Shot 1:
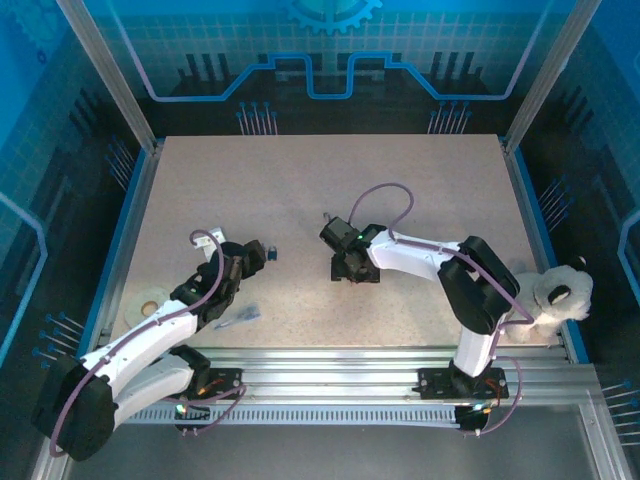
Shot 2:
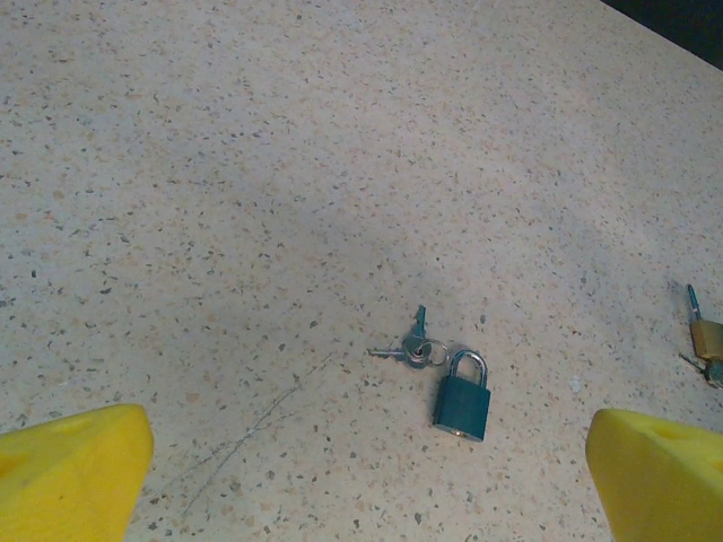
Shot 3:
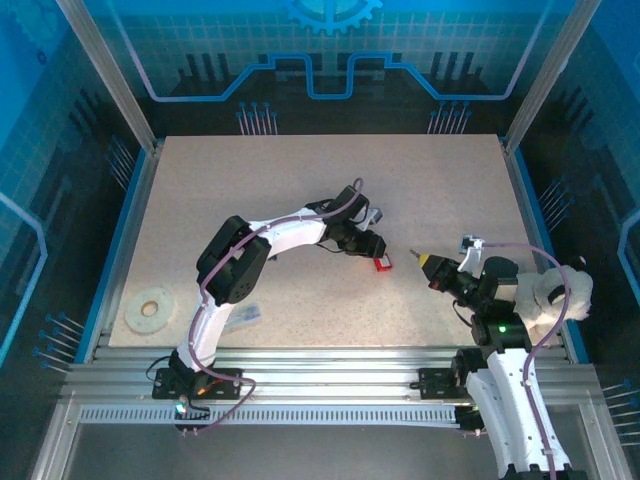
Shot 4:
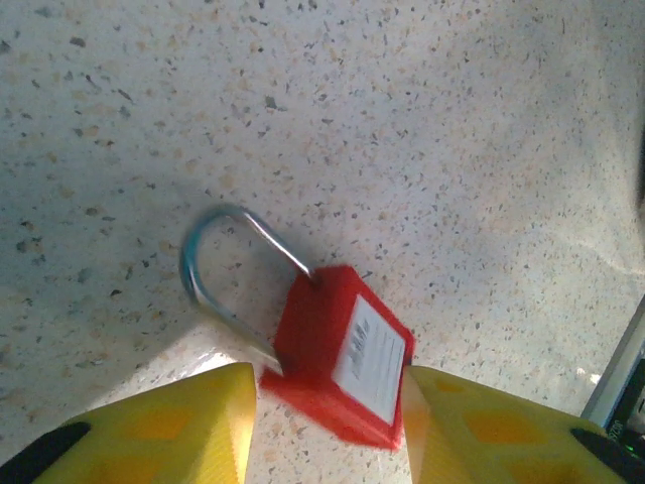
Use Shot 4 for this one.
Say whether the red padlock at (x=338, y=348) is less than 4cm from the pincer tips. yes
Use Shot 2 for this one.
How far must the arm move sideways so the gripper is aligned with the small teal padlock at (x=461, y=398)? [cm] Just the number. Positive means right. 4.5
